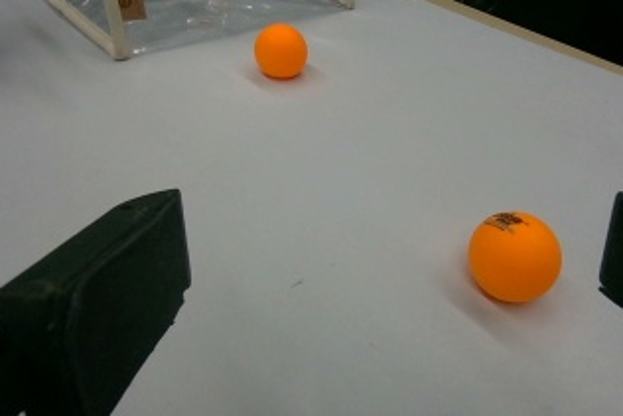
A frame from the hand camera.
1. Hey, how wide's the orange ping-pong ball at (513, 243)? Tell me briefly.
0.038 m, roughly.
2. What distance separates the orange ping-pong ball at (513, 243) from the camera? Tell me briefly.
Somewhere near 0.178 m.
